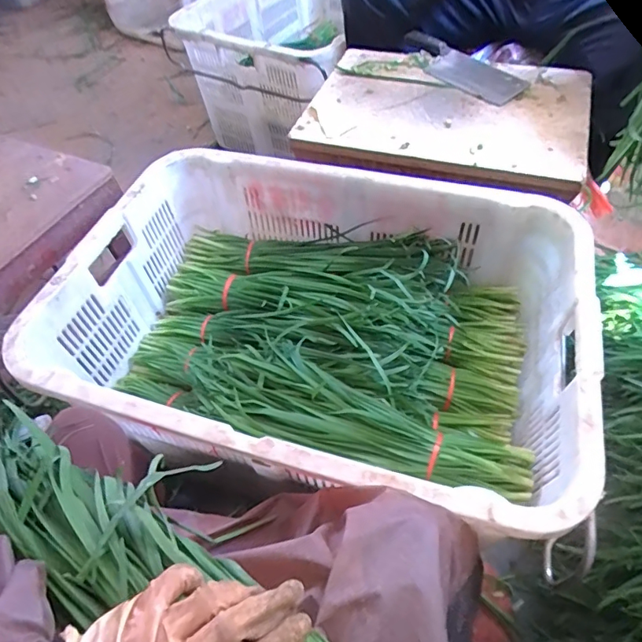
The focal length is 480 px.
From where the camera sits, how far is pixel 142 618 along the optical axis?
10.75 inches

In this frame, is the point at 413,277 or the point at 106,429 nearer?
the point at 106,429

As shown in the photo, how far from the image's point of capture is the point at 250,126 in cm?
130.3

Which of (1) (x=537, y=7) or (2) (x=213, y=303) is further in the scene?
(1) (x=537, y=7)

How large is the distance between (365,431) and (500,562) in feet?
1.108

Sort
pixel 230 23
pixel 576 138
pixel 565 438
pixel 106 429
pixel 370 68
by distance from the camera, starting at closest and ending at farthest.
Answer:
pixel 106 429
pixel 565 438
pixel 576 138
pixel 370 68
pixel 230 23

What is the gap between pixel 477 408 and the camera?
684 mm

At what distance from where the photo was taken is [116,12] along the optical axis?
1.762 meters

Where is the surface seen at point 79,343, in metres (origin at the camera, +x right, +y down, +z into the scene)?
(-0.335, 0.031, 0.663)

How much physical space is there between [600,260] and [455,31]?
1.925ft

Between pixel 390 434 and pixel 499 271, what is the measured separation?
1.125ft

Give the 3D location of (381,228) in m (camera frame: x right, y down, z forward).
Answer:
(0.102, -0.154, 0.796)

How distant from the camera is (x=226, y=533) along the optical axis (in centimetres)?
47.0

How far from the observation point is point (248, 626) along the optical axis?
0.848ft

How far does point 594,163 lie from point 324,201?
436mm

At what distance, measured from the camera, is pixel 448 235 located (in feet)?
2.496

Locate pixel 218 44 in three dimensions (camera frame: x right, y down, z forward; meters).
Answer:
(-0.224, -0.604, 1.045)

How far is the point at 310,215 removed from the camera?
32.44 inches

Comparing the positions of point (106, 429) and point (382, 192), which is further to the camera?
point (382, 192)

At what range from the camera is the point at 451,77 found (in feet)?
2.876

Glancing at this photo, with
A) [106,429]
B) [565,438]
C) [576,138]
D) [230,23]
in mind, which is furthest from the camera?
[230,23]

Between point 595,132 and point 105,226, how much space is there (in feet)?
2.516

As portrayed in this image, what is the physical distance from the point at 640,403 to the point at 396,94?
628mm
